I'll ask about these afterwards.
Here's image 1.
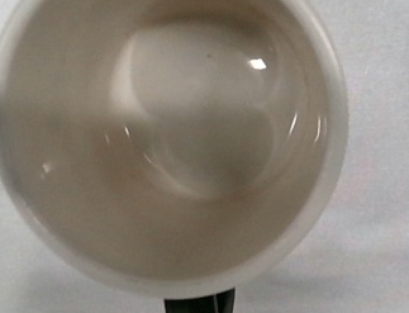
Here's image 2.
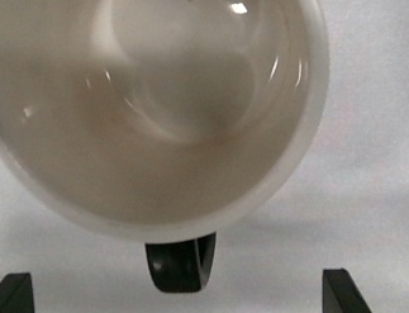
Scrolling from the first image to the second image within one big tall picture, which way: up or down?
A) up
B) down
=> B
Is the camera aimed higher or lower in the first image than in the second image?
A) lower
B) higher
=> B
